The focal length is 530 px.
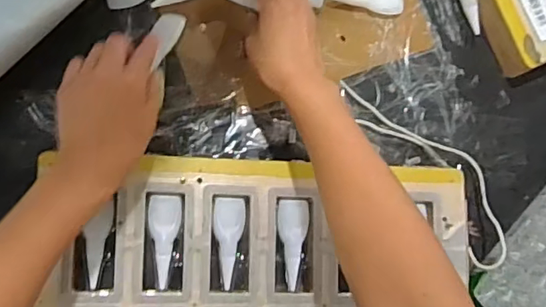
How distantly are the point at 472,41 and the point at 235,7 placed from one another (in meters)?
0.270

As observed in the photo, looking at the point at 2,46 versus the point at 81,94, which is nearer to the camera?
the point at 81,94

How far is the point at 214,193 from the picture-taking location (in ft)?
1.623

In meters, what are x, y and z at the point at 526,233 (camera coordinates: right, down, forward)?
(0.269, 0.087, 0.577)

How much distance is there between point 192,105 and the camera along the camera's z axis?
21.30 inches

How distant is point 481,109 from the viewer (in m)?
0.608

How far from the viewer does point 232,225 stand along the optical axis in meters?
0.498

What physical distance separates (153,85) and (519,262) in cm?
42.2

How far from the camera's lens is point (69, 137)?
39.7 centimetres

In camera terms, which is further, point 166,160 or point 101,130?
point 166,160

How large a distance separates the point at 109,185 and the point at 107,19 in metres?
0.216

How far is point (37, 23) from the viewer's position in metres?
0.461

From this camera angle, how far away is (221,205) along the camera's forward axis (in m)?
0.501

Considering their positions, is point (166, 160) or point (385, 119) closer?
point (166, 160)

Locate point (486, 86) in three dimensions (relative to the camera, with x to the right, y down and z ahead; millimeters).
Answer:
(237, -73, 613)

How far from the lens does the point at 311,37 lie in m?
0.490

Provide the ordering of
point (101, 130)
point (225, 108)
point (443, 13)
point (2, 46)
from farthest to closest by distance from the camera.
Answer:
point (443, 13), point (225, 108), point (2, 46), point (101, 130)

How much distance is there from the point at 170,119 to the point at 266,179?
4.65 inches

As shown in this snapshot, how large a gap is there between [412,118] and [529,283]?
0.709ft

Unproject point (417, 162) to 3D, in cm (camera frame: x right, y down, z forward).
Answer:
(15.3, 1.1, 57.8)

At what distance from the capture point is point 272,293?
1.610ft

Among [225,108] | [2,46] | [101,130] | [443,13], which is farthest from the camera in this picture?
[443,13]

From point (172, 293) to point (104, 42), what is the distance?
9.01 inches
